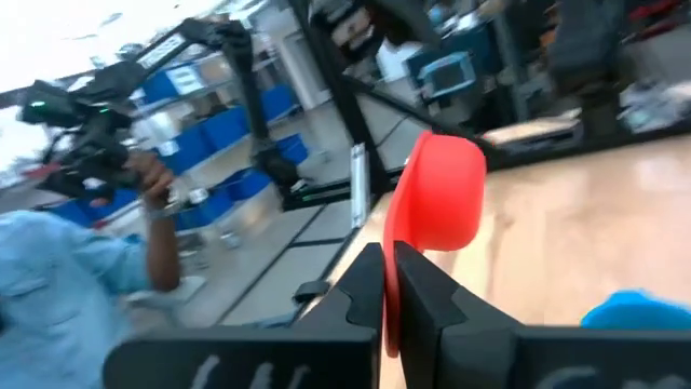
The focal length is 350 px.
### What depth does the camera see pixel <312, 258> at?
2.39 metres

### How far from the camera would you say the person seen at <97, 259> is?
0.84 metres

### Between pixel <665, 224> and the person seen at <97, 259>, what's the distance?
1.05 metres

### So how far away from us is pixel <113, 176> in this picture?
0.58 metres

